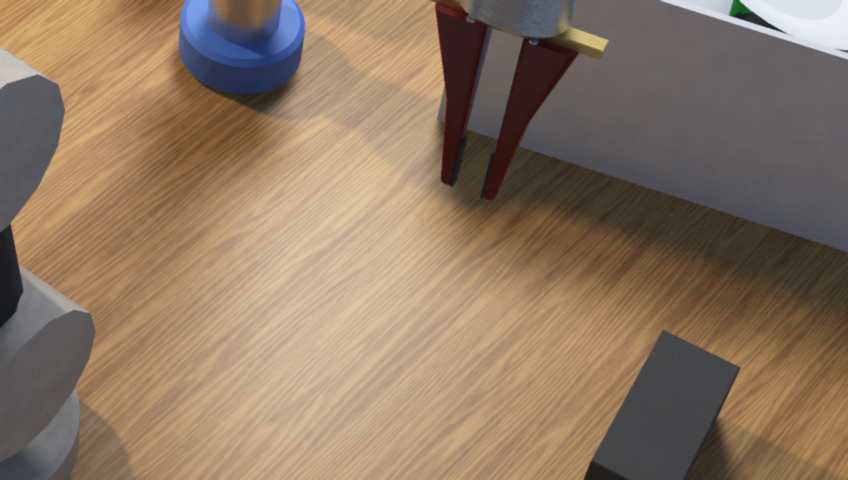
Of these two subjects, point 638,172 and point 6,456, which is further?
point 638,172

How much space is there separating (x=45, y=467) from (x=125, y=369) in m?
0.109

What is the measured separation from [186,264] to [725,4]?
0.486 metres

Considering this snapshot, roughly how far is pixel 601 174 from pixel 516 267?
110 mm

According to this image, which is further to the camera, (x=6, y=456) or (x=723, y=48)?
(x=723, y=48)

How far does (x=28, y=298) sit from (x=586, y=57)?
434 mm

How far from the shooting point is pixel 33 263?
1.267 m

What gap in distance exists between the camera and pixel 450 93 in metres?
1.047

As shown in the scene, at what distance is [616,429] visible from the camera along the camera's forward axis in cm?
118.3

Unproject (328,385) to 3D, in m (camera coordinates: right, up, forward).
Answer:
(-0.060, -0.091, 1.241)

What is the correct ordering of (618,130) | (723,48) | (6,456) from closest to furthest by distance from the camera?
1. (6,456)
2. (723,48)
3. (618,130)

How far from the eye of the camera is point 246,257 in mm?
1295

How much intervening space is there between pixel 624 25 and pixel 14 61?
19.72 inches

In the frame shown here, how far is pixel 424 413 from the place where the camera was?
123.8 cm

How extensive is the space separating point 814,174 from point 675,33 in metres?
0.145

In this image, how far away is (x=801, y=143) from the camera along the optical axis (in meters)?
1.311

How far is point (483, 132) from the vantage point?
139.1 centimetres

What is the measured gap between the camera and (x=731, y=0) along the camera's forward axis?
1512 millimetres

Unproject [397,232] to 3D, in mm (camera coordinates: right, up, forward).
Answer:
(-18, 5, 1326)

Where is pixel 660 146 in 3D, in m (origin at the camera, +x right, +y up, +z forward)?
(0.162, 0.064, 1.351)

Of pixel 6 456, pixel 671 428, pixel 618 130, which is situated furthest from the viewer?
pixel 618 130

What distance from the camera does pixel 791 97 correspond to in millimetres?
1283
